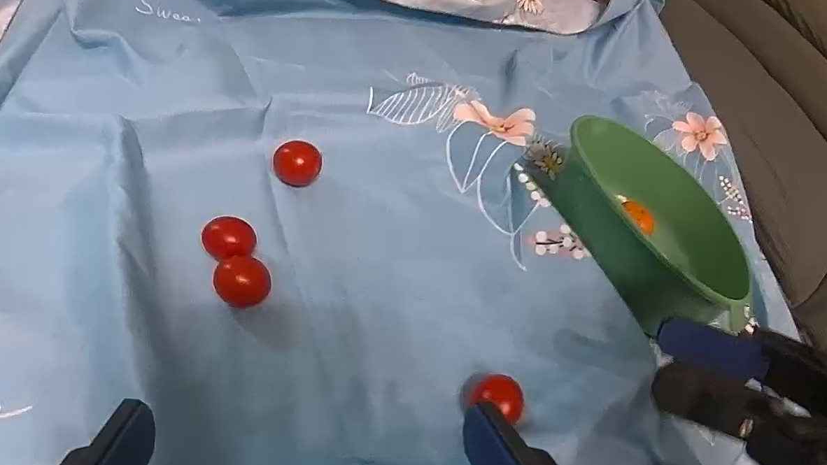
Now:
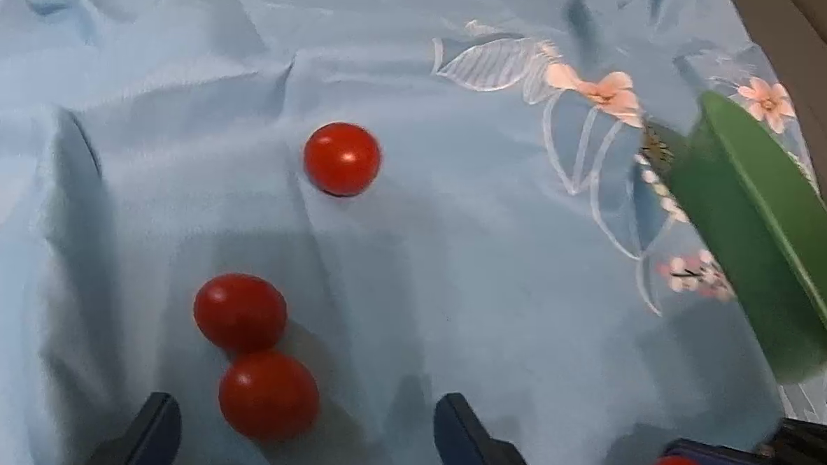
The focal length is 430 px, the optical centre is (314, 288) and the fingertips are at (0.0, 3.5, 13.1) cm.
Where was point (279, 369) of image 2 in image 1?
[249, 265]
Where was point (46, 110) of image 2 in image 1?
[111, 116]
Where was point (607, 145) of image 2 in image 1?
[490, 159]
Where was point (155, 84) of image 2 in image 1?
[180, 110]
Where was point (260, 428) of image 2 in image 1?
[235, 294]
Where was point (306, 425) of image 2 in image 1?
[263, 297]
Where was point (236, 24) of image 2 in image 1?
[234, 72]
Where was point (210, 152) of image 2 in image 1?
[214, 156]
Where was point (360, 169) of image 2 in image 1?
[308, 170]
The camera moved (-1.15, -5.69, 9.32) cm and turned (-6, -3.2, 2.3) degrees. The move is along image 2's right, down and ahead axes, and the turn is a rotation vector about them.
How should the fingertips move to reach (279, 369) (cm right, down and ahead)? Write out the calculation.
In image 1: (249, 265)
Lens distortion: small
Corrected for the turn = (249, 265) rotated by (6, 3.2, -2.3) degrees = (271, 222)
Shift in y = 222 - 369 = -147 px
Pixels from centre = 222 - 288 = -66 px
Depth = (focal length * move down - pixels from centre * move ahead) / shift = (430 * (-5.69) - (-66) * 9.32) / (-147) = (-2446.7 - (-615.12)) / (-147) = -1831.58 / (-147) = 12.5 cm
Right of the camera = (x - centre x) * depth / focal length = (279 - 314) * 12.5 / 430 = -1.0 cm
Down from the camera = (y - centre y) * depth / focal length = (369 - 288) * 12.5 / 430 = 2.4 cm
From the fingertips = (right, down, depth) - fingertips = (-1.0, 2.4, 12.5) - (0.0, 3.5, 13.1) = (-1.0, -1.1, -0.6) cm
Is that point where the fingertips would close? maybe
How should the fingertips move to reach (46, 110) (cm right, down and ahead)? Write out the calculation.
In image 1: (111, 116)
Lens distortion: too large to triangulate
Estimated depth: about 14.4 cm
Right of the camera: about -11.3 cm
Down from the camera: about -7.5 cm
From the fingertips = (right, down, depth) - fingertips = (-11.3, -7.5, 14.4) - (0.0, 3.5, 13.1) = (-11.3, -11.0, 1.3) cm
Is that point where the fingertips would close? no
